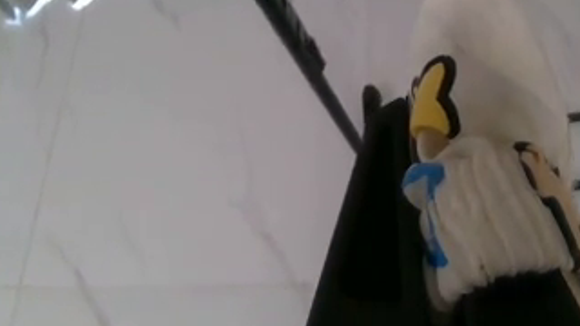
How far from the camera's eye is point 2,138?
5.216 ft

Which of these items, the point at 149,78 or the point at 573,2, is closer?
the point at 573,2

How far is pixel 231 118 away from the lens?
1.392 meters

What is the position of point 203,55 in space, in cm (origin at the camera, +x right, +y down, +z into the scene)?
(-20.6, -26.7, 147.6)

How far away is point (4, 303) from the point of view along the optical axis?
141.8cm

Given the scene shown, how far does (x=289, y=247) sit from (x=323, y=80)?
511 mm

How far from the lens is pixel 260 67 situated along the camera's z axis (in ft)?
4.633

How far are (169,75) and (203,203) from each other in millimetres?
358

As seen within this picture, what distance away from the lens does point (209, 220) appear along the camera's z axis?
1325 mm

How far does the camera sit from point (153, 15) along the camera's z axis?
1572mm

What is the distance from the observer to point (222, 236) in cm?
130.1

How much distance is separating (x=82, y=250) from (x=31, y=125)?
1.265ft

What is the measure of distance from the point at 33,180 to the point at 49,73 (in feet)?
0.965

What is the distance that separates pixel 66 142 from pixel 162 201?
329 millimetres

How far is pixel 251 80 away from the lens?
1409 mm

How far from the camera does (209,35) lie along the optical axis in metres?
1.493

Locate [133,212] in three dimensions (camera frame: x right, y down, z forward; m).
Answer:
(-0.346, 0.110, 1.392)

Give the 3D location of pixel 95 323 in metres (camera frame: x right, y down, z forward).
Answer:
(-0.406, 0.338, 1.328)

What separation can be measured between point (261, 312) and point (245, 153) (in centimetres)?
35.3
